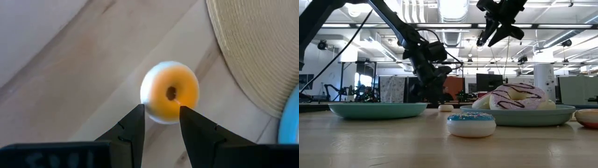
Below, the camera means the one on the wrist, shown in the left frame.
Q1. Please estimate the fingertips' distance from the small orange-iced donut seen at column 169, row 91. Use meters. A rough figure will do. Format: JSON
A1. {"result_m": 0.02}

